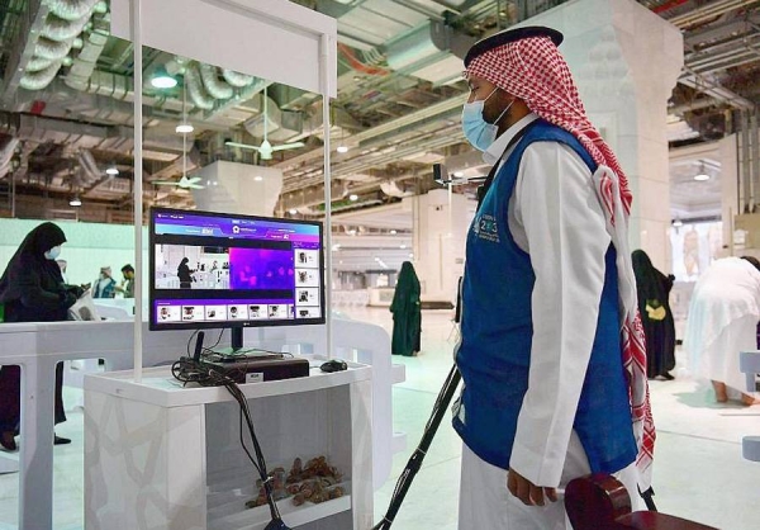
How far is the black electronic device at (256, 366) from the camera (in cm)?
154.7
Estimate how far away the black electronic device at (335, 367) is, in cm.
175.3
